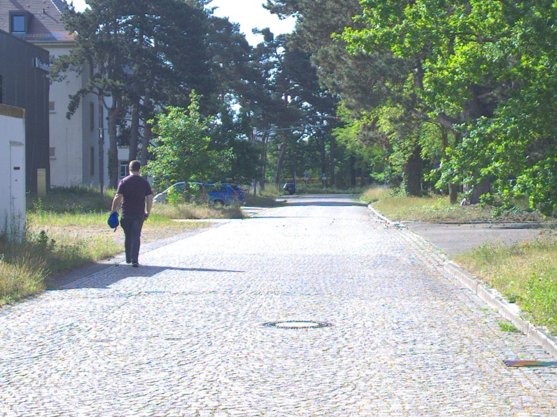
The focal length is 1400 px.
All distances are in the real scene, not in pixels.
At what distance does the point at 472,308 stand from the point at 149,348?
18.2 feet

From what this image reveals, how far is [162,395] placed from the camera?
10061 mm

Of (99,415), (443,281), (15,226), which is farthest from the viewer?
(15,226)

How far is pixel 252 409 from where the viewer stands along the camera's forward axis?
9.36 meters

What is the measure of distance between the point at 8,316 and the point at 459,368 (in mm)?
6119

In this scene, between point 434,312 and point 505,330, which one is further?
point 434,312

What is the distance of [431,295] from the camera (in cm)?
1897

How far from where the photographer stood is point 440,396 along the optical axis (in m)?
10.1

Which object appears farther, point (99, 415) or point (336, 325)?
point (336, 325)

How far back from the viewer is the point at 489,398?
9973 mm

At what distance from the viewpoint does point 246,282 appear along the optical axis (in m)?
20.2

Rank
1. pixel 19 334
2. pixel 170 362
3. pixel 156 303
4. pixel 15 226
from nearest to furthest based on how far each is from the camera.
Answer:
pixel 170 362, pixel 19 334, pixel 156 303, pixel 15 226

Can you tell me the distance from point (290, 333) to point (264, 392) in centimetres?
396

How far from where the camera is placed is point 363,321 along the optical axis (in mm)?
15409

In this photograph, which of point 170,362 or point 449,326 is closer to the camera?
point 170,362

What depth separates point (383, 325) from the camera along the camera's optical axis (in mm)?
14942

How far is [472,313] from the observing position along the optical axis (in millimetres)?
16586

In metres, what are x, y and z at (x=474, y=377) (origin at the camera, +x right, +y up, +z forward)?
(1.53, -1.32, 10.98)

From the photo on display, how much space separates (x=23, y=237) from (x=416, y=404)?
1641 cm

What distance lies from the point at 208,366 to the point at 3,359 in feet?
6.21

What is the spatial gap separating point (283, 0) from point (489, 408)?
138 feet

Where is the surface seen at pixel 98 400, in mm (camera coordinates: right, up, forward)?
(-1271, -1347, 9918)

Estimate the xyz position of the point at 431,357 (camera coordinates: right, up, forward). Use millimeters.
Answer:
(1351, -1311, 12389)
